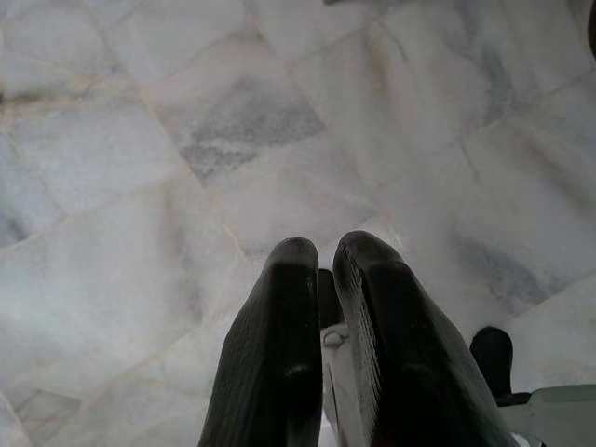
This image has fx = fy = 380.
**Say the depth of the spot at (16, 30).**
710 millimeters

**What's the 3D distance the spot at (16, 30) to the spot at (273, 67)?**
483 millimeters

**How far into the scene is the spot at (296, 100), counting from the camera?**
698 millimeters

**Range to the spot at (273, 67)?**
705 millimeters

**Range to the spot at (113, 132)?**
687 millimeters

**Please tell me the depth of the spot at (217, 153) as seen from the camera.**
684 millimeters

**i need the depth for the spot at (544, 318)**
660 millimeters

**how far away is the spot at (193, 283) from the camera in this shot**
658 millimeters

